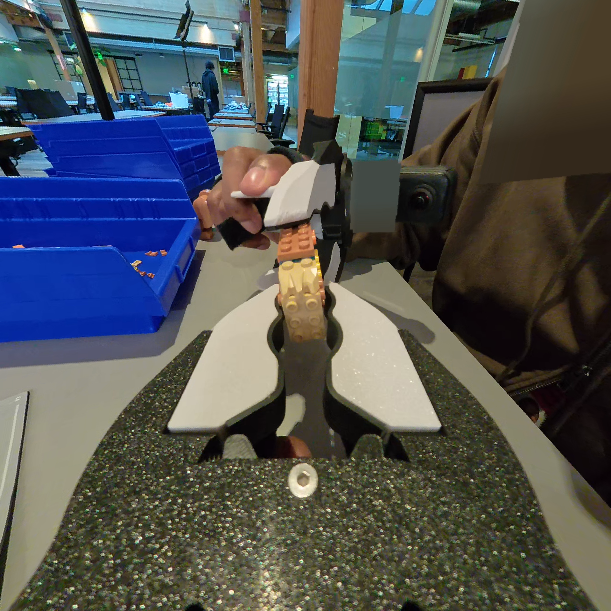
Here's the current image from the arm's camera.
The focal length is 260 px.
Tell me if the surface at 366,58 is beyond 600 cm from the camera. no
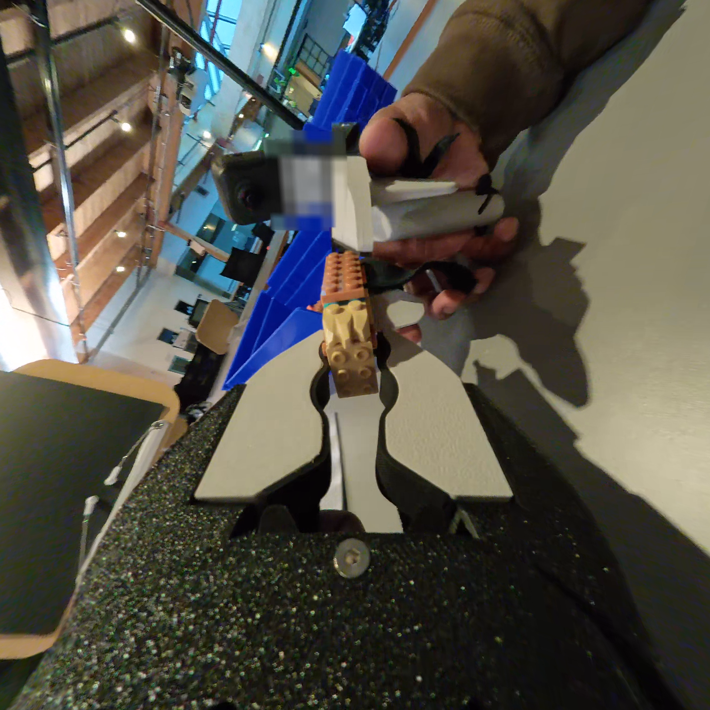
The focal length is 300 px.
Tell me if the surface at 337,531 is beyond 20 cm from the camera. no
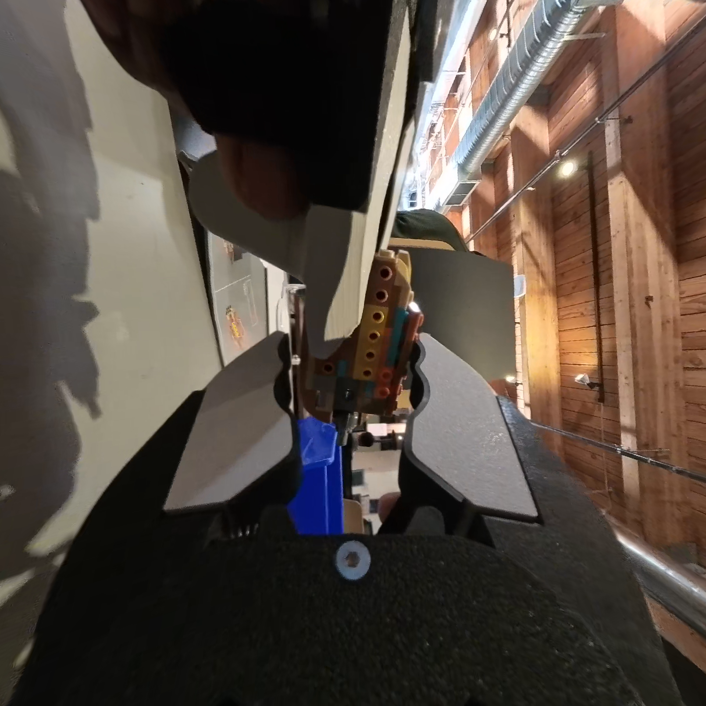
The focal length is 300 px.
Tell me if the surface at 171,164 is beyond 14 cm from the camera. yes
